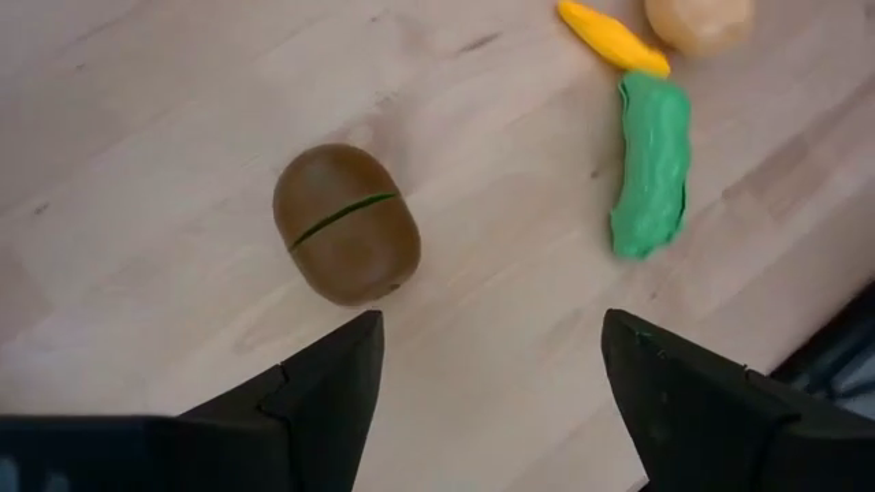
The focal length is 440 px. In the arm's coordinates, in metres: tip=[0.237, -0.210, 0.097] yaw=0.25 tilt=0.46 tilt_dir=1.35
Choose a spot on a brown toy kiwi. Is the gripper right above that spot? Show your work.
Brown toy kiwi: pixel (342, 212)
Going straight down, the gripper lands at: (417, 303)
Error right in the image ≈ -0.034 m
Error up in the image ≈ 0.036 m
Image right, in the arm's axes = (cos(yaw), sin(yaw)) = (cos(0.25), sin(0.25)) = (0.969, 0.247)
Image up, in the arm's axes = (-sin(yaw), cos(yaw)) = (-0.247, 0.969)
Move = error right × image right + error up × image up = -0.034 × (0.969, 0.247) + 0.036 × (-0.247, 0.969) = (-0.042, 0.026) m
Goal = tip + move = (0.237, -0.210) + (-0.042, 0.026) = (0.195, -0.184) m
Length of the move = √((-0.042)² + 0.026²) = 0.049 m
Lined up (within 0.02 m)? 0.049 ≥ 0.02, so no
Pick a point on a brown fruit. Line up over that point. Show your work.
Brown fruit: pixel (703, 26)
Going straight down, the gripper lands at: (417, 303)
Error right in the image ≈ 0.132 m
Error up in the image ≈ 0.132 m
Image right, in the arm's axes = (cos(yaw), sin(yaw)) = (cos(0.25), sin(0.25)) = (0.969, 0.247)
Image up, in the arm's axes = (-sin(yaw), cos(yaw)) = (-0.247, 0.969)
Move = error right × image right + error up × image up = 0.132 × (0.969, 0.247) + 0.132 × (-0.247, 0.969) = (0.095, 0.161) m
Goal = tip + move = (0.237, -0.210) + (0.095, 0.161) = (0.332, -0.049) m
Length of the move = √(0.095² + 0.161²) = 0.187 m
Lined up to begin with (within 0.02 m)? 0.187 ≥ 0.02, so no
